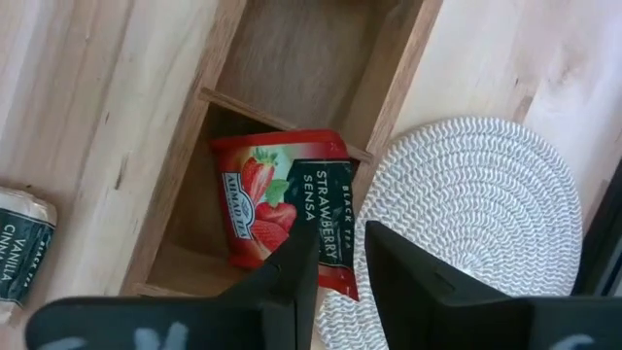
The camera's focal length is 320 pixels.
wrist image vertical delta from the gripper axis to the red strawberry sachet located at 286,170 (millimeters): 17 up
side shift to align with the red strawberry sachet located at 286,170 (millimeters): 20 left
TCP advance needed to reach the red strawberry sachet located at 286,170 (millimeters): 16
